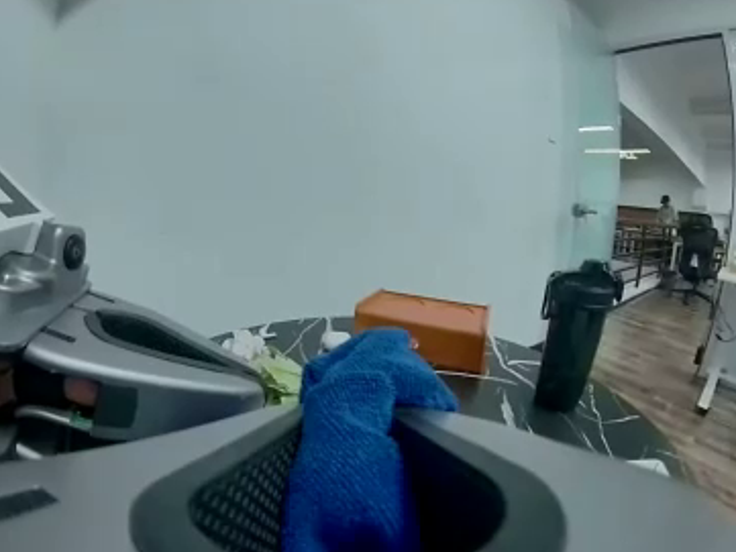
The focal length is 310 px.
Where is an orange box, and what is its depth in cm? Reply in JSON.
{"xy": [447, 328], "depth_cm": 51.0}
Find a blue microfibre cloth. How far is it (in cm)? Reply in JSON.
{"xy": [347, 512], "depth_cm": 7.1}
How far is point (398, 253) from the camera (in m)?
1.247
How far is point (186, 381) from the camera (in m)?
0.098
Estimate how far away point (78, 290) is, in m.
0.125
